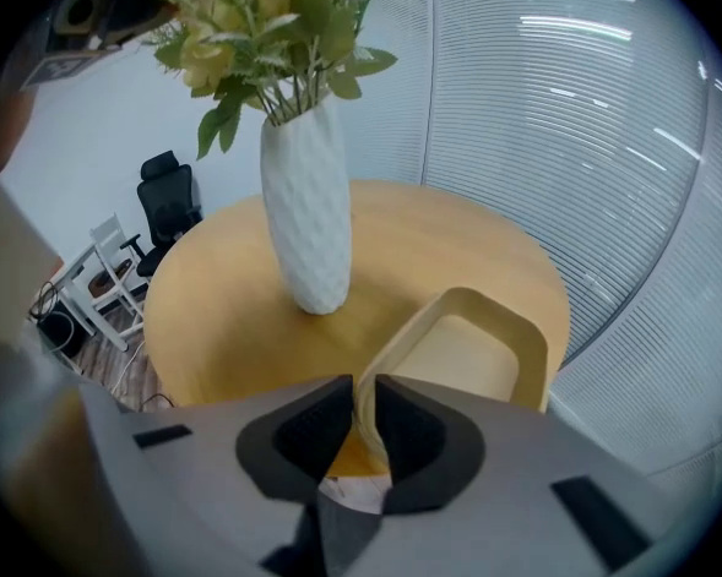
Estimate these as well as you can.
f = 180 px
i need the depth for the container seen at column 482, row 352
around 153 millimeters
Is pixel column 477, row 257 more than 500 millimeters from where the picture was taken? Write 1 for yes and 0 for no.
0
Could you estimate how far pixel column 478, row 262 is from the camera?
around 296 millimeters
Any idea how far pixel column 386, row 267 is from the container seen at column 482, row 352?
around 167 millimeters
